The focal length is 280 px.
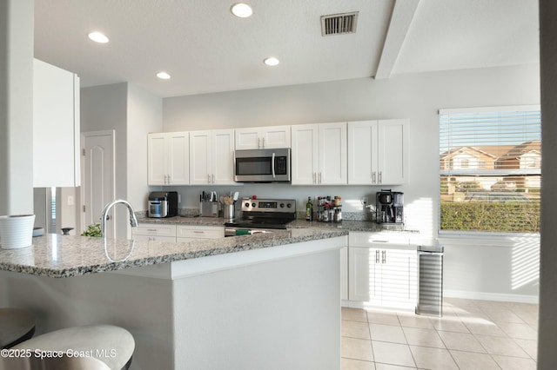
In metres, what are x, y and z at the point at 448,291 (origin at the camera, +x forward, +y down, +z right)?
(3.34, 1.28, 2.05)

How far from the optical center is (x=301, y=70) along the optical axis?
11.0 ft

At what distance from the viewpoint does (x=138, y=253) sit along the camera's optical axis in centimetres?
103

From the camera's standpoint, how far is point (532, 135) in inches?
126

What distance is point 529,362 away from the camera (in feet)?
6.96

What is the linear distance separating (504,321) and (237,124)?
384 centimetres

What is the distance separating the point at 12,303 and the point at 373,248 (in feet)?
9.39

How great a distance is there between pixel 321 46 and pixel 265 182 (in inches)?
70.1

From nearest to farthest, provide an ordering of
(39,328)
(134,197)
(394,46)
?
(39,328) < (394,46) < (134,197)

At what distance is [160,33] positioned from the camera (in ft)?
8.24

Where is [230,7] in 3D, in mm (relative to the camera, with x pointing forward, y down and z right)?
(2139, -1372, -372)

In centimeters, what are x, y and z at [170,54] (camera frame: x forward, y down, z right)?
(293, -138, -114)

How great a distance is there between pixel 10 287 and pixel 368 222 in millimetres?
3220

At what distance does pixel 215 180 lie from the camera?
12.5ft

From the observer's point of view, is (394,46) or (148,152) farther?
(148,152)

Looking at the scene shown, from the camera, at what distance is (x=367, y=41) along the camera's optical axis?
2.63 metres

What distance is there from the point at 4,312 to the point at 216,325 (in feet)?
3.07

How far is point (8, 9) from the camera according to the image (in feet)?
4.54

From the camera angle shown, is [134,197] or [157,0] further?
[134,197]

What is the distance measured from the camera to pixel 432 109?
341 centimetres

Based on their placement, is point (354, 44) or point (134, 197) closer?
point (354, 44)

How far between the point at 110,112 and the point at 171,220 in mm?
1715

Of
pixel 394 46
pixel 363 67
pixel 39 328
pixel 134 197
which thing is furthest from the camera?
pixel 134 197
